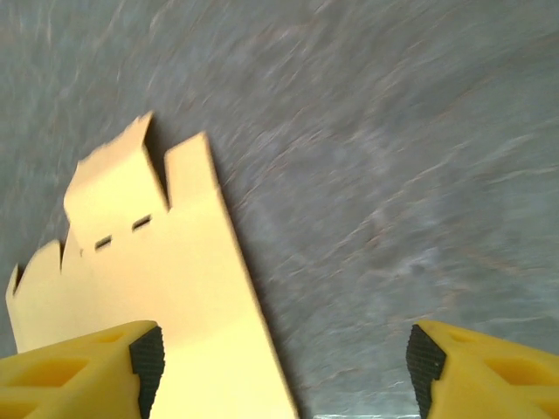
Give me the range from the camera to the paper box @ (175,279). (Unit: metres)
=> 0.237
Need depth of the surface at (278,151) from the camera. (Unit: metres)
=> 0.210
How far is the surface at (41,32) from the paper box @ (175,279)? (Unit: metres)
=> 0.279
Tell me by how much the surface at (169,200) is farther from the camera than the surface at (514,52). (Unit: metres)
=> 0.088
please estimate depth for the surface at (118,84)
(Unit: metres)
=> 0.274
How far off is the surface at (538,140) from whoever took this picture? (Unit: metres)
=> 0.149
Need to know the nearer one: the surface at (254,45) or the surface at (41,32).
=> surface at (254,45)
Length of the straight line joining the surface at (514,52) and the surface at (169,200)? (Unit: metres)
=> 0.213
